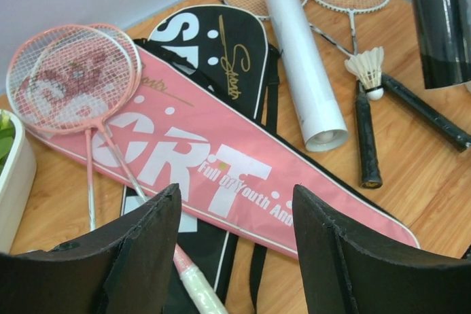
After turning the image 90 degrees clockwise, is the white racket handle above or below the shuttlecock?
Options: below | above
above
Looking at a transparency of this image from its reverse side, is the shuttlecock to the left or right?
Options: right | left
left
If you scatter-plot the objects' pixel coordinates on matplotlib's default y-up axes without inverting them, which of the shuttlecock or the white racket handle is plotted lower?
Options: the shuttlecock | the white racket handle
the shuttlecock
